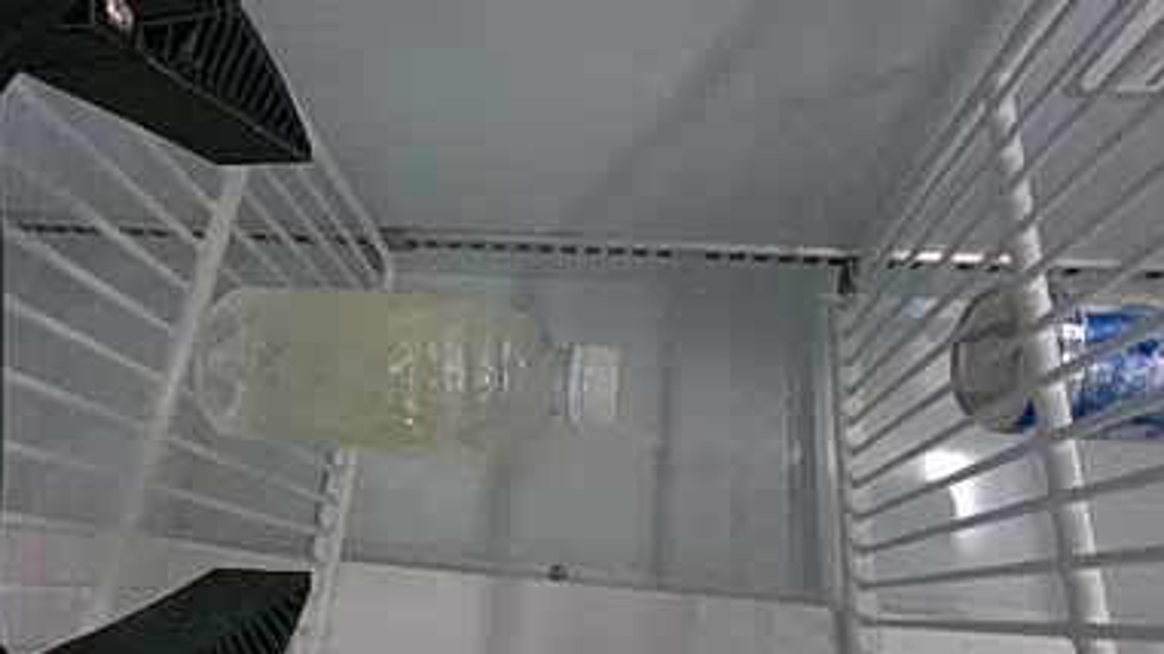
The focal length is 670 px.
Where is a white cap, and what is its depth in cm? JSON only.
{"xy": [594, 359], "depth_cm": 23.5}
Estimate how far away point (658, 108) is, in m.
0.285
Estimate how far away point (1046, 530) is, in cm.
36.2
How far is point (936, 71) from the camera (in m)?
0.252
